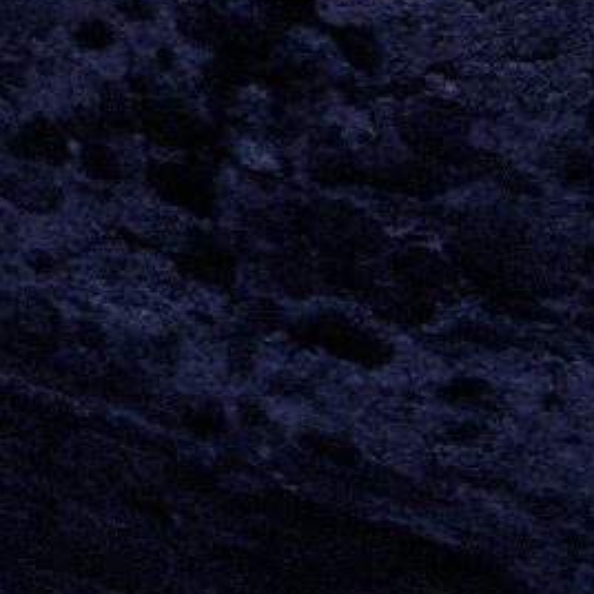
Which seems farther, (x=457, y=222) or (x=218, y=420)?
(x=218, y=420)

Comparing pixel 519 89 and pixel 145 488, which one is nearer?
pixel 519 89

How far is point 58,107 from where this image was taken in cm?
187

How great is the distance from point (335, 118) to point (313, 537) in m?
1.24

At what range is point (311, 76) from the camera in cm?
158

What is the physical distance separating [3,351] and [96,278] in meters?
0.47

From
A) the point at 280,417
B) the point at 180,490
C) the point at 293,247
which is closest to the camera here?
the point at 293,247

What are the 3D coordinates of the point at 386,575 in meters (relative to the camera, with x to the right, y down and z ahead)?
(0.27, 0.75, 2.20)

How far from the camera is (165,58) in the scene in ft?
5.57

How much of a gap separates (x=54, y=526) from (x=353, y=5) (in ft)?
6.47

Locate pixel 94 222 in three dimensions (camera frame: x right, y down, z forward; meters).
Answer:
(-0.55, -0.22, 2.00)

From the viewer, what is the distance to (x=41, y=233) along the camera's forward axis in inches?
82.0

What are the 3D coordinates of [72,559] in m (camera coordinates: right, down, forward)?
(-0.72, 0.82, 2.64)

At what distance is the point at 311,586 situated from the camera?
233 cm

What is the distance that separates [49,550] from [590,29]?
2.35m

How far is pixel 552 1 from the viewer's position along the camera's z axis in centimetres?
133

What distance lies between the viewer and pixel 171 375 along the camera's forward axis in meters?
2.13

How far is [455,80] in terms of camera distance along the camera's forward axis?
1.47m

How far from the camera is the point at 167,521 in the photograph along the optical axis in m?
2.40

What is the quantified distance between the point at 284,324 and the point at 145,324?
0.43 meters

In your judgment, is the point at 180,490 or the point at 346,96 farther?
the point at 180,490

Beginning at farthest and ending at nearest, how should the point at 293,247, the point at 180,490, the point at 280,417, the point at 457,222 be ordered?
1. the point at 180,490
2. the point at 280,417
3. the point at 293,247
4. the point at 457,222

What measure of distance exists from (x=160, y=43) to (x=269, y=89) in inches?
11.9
